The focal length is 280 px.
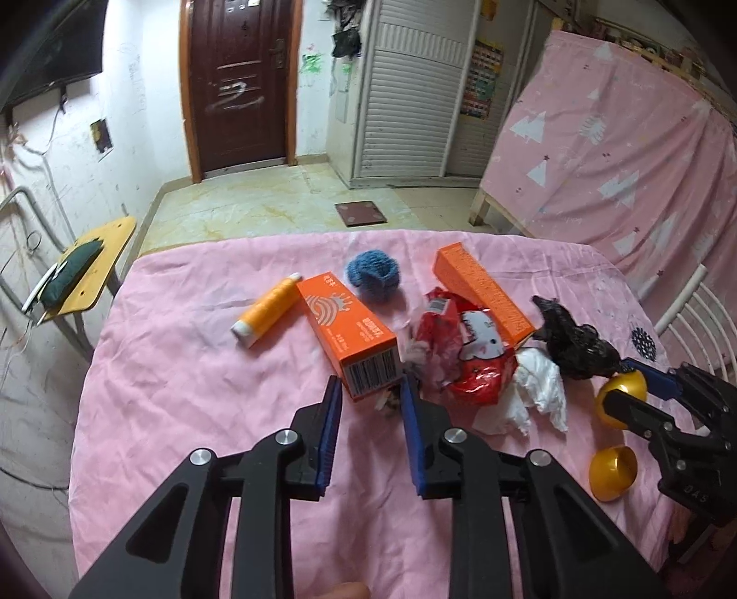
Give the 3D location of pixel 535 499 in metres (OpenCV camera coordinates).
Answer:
(0.041, 0.047, 0.051)

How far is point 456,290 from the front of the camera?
20.2 centimetres

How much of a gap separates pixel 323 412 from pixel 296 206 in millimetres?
1781

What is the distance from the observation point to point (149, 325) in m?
0.155

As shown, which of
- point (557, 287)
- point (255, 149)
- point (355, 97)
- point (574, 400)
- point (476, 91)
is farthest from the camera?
point (255, 149)

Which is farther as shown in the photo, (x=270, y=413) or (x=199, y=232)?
(x=199, y=232)

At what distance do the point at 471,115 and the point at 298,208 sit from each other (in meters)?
1.510

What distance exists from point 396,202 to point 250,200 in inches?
39.32

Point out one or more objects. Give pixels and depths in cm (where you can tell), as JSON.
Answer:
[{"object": "yellow-seated chair", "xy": [90, 275]}, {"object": "pink tablecloth", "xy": [184, 414], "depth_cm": 12.6}, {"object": "orange carton", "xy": [355, 337], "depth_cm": 11.3}, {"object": "white chair", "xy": [691, 313]}, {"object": "red snack wrapper", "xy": [469, 364], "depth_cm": 12.8}, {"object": "orange thread spool", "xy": [269, 315]}]

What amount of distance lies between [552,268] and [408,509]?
25.9 cm

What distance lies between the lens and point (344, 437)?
13.4 cm

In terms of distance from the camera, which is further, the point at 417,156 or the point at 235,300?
the point at 417,156

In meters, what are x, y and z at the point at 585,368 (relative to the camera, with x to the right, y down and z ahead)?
(0.136, 0.034, 0.139)

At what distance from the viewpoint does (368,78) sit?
1.255 meters

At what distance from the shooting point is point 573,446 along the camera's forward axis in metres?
0.137

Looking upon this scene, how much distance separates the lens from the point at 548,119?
1008mm

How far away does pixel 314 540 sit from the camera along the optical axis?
9.8cm

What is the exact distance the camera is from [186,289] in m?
0.179
